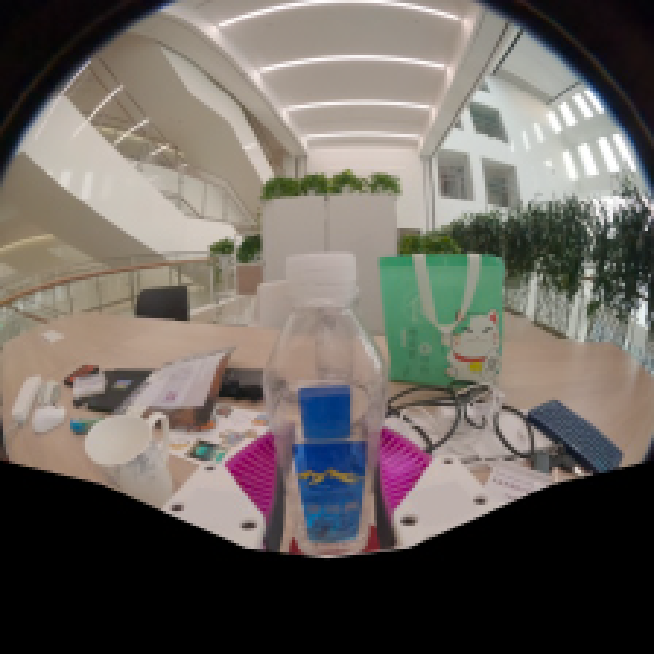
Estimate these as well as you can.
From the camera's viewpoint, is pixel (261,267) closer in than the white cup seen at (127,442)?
no
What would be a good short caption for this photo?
Cluttered table in a bright atrium
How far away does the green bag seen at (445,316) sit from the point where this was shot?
1.4 feet
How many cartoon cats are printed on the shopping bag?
There is one cartoon cat on it.
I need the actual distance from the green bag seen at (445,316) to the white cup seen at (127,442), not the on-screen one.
1.7 feet
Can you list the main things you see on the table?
bottle, mug, bag, cables, papers, dark blue case
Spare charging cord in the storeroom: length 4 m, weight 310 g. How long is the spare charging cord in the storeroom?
4 m
